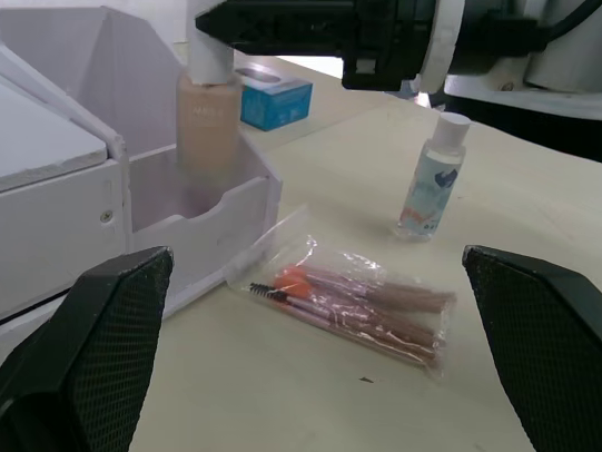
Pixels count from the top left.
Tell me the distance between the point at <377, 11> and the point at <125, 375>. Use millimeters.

about 171 mm

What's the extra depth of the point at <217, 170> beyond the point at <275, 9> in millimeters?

about 68 mm

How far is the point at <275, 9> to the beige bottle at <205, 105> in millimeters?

about 63 mm

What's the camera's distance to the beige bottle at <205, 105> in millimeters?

about 229 mm

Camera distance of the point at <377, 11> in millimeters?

about 183 mm

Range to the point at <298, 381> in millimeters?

about 240 mm

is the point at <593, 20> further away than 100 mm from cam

yes

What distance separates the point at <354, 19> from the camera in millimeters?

about 188 mm

